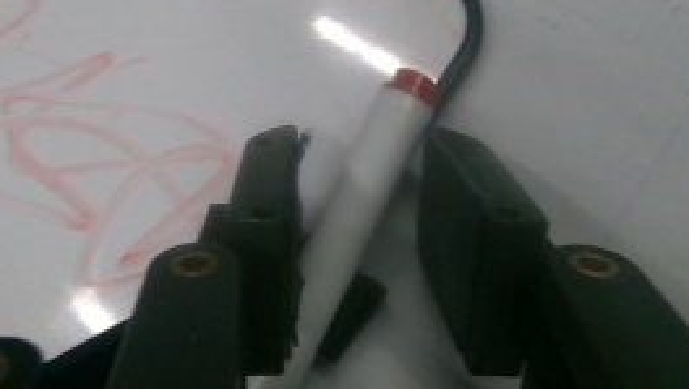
From the viewpoint of this photo, the marker seen at column 364, row 189 is ten centimetres away.
From the viewpoint of this photo, the point at column 486, row 124 is twelve centimetres away.
Checking the point at column 97, row 74 against the point at column 585, row 184, the farther from the camera turns out to be the point at column 97, row 74.
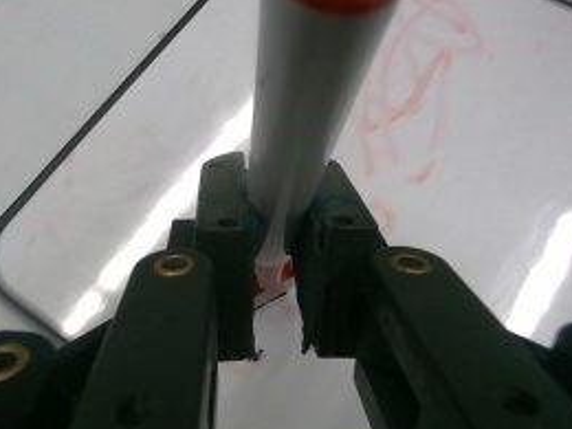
From the viewpoint of this photo, the point at column 38, row 271 is fourteen centimetres away.
From the viewpoint of this photo, the red marker seen at column 315, row 104 is six centimetres away.
Checking the point at column 427, row 328 against the point at column 51, row 56, the farther from the camera turns out to be the point at column 51, row 56.
